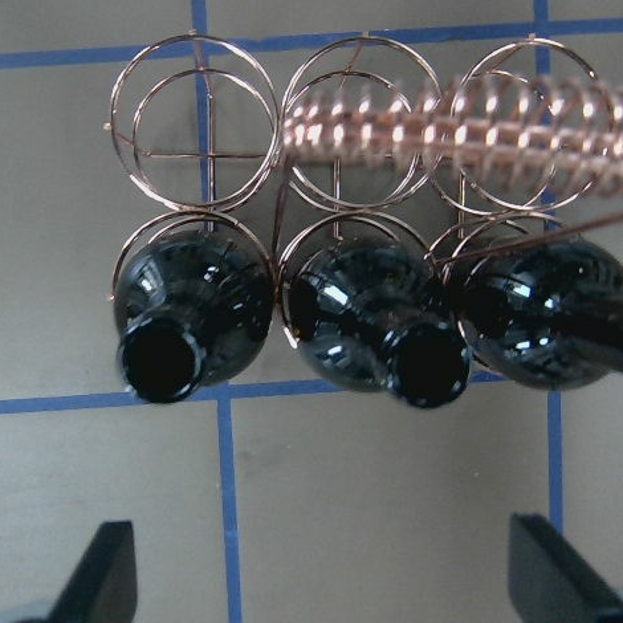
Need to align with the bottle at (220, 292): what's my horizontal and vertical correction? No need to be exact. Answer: 3cm to the left, 6cm up
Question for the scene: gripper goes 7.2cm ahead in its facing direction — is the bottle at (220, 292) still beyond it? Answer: yes
